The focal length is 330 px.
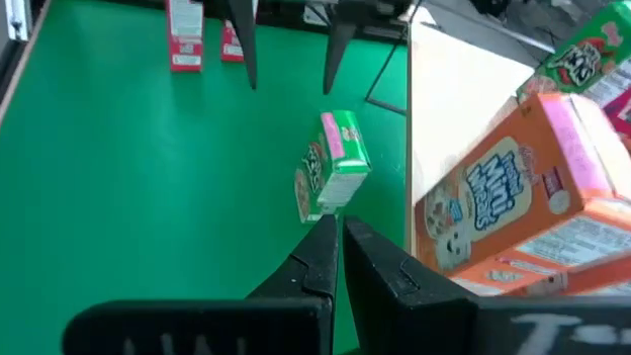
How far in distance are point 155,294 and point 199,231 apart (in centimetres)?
7.4

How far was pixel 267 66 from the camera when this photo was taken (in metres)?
0.528

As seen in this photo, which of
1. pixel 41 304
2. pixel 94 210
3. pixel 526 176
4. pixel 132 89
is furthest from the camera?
pixel 132 89

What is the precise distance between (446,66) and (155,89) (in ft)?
1.238

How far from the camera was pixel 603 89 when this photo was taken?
31.1 cm

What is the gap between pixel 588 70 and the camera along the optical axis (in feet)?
1.047

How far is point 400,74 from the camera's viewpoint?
625mm

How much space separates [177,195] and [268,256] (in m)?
0.122

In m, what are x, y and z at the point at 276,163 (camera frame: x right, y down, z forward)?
(-0.051, -0.019, 0.427)

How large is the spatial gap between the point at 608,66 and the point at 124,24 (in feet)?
1.974

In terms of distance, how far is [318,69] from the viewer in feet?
1.844

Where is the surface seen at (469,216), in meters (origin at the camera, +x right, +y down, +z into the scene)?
(0.090, 0.023, 0.190)

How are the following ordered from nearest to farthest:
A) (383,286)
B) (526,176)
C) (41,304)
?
(383,286)
(526,176)
(41,304)

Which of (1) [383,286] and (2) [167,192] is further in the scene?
(2) [167,192]

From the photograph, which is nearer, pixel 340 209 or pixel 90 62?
pixel 340 209

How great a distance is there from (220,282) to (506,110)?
37.0 cm

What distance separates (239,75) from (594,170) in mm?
457

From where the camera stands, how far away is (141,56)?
463mm

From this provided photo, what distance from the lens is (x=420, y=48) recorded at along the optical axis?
40.4 centimetres

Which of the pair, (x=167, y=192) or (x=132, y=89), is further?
(x=132, y=89)

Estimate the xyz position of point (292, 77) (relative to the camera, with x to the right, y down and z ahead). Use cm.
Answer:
(-3.7, -16.2, 53.1)

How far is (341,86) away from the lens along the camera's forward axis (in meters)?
0.555

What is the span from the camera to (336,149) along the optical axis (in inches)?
11.91
